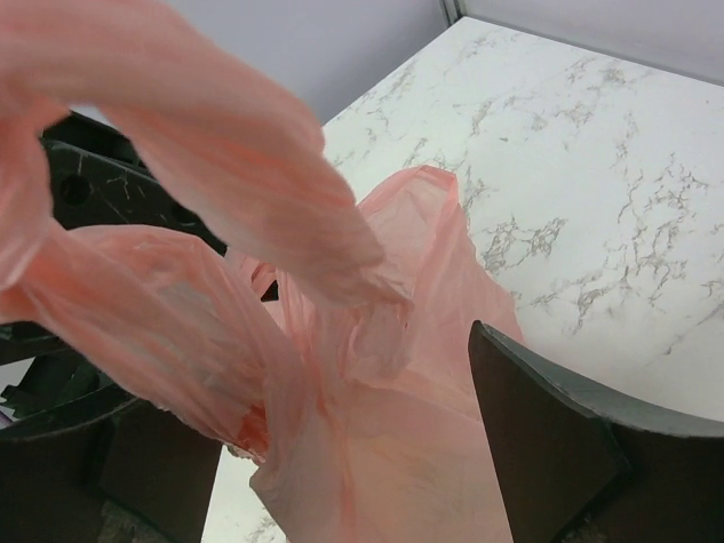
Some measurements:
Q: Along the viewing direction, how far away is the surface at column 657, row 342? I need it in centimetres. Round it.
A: 35 centimetres
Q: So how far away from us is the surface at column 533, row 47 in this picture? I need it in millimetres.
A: 627 millimetres
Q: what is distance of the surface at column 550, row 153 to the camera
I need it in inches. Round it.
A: 20 inches
